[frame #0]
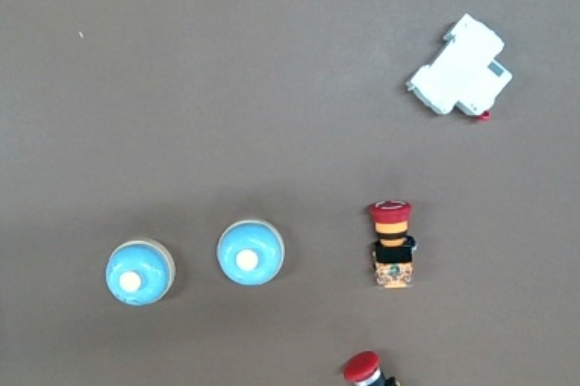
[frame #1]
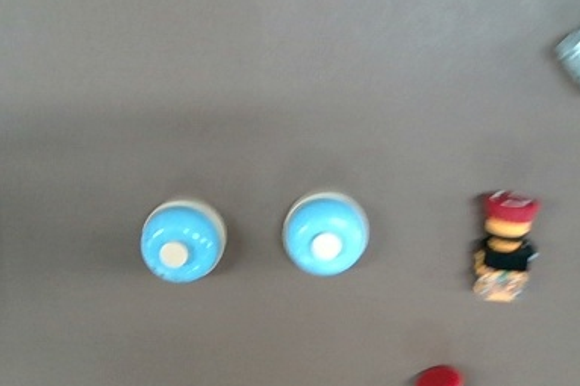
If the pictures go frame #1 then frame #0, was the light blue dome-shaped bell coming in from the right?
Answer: yes
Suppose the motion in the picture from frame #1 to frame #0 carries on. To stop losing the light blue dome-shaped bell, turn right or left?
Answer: left
